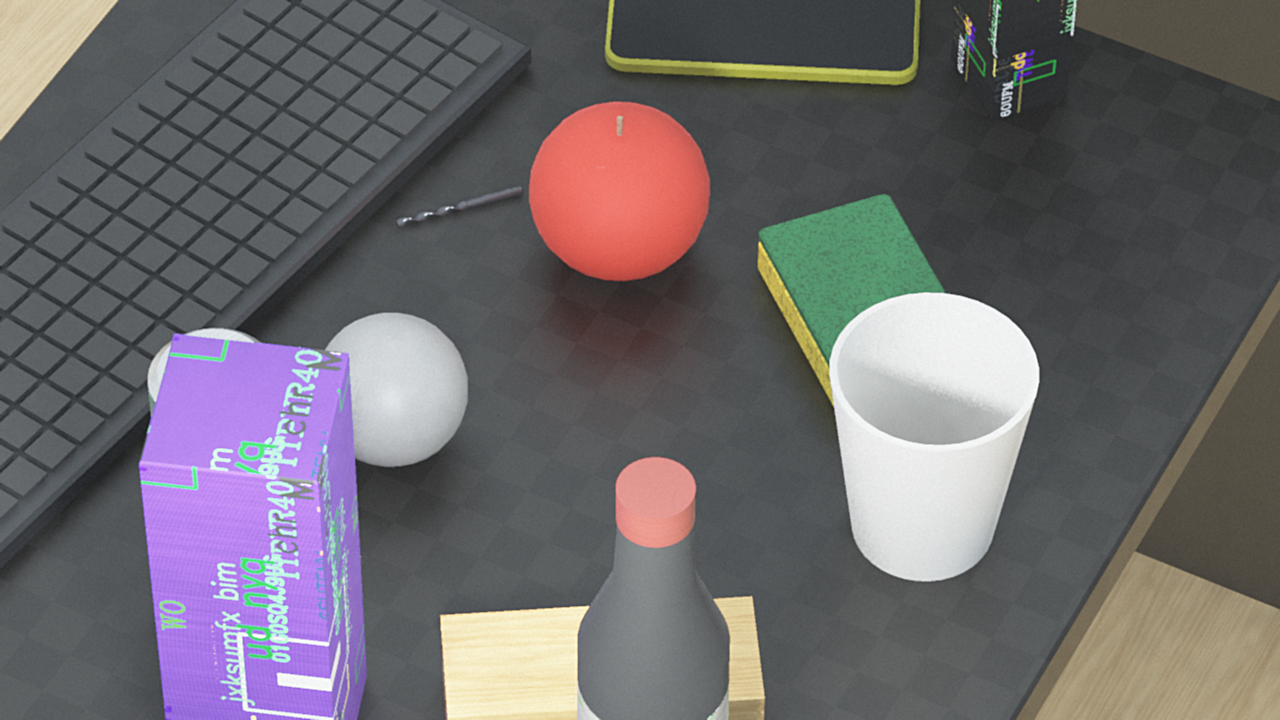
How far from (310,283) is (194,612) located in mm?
306

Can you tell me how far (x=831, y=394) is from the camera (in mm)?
2272

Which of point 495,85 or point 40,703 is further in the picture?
point 495,85

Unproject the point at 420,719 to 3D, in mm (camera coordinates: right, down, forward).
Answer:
(-92, 150, 2161)

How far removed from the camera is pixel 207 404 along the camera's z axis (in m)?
2.00

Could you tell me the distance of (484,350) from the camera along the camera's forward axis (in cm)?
229.6

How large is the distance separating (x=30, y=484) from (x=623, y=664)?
1.150 ft

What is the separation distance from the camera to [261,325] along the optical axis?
2305mm

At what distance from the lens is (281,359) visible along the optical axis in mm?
2016

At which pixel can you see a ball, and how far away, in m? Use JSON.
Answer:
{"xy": [402, 387], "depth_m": 2.204}

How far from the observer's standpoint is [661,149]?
2280 millimetres

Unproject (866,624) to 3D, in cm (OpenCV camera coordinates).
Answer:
(9.6, 11.2, 219.6)

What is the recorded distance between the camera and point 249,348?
6.627 ft

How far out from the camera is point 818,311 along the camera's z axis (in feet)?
7.48

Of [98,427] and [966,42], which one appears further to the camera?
[966,42]

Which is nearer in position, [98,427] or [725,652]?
[725,652]

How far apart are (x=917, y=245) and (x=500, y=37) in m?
0.23

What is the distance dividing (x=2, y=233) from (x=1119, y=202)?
50.7cm

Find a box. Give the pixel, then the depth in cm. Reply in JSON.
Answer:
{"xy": [255, 533], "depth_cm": 200.5}
